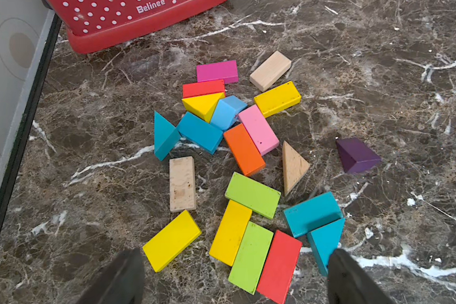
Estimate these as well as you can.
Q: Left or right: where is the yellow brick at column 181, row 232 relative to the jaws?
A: Left!
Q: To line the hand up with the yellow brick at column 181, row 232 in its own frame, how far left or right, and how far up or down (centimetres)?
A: To line the gripper up with the yellow brick at column 181, row 232 in its own frame, it should move 5.7 centimetres left and 16.0 centimetres down.
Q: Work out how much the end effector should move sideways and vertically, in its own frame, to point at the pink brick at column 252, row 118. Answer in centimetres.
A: The alignment correction needed for the pink brick at column 252, row 118 in the tool frame is 2.8 centimetres right and 7.9 centimetres down.
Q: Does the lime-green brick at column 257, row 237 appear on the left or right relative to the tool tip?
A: Easy: right.
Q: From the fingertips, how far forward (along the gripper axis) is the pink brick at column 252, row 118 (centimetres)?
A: 25.1 centimetres ahead.
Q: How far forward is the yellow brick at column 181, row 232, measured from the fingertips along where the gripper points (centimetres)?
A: Still 14.8 centimetres.
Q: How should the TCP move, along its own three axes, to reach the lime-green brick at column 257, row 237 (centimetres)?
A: Go 2.8 centimetres right, 15.7 centimetres down and 14.0 centimetres forward.
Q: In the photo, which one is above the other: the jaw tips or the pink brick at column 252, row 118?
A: The pink brick at column 252, row 118 appears above the jaw tips in the photo.
